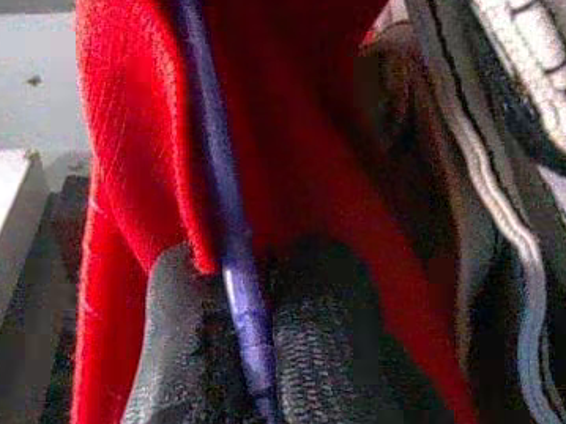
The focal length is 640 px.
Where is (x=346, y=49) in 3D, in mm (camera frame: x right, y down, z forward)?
(12, -32, 129)

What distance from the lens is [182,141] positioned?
8.0 centimetres

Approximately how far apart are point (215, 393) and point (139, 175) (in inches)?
1.71

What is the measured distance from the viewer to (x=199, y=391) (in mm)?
63

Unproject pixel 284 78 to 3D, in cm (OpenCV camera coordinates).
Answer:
(0.0, -2.2, 10.7)

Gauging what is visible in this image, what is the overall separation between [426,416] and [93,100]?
0.063m

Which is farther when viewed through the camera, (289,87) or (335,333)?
(289,87)

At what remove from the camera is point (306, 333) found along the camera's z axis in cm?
6.9

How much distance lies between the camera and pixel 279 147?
102 mm

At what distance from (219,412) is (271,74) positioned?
6.0 centimetres

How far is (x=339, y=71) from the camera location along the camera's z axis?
0.131 m

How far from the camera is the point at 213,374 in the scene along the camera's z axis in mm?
65

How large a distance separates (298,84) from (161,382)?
6.2 centimetres

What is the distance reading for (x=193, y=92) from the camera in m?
0.080

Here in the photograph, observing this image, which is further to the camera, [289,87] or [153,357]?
[289,87]

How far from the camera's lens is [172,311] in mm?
74

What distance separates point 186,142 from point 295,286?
0.022 meters

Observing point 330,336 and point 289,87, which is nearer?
point 330,336

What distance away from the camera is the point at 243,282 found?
0.076m

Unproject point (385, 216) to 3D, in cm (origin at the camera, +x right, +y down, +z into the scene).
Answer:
(1.8, 0.1, 11.3)
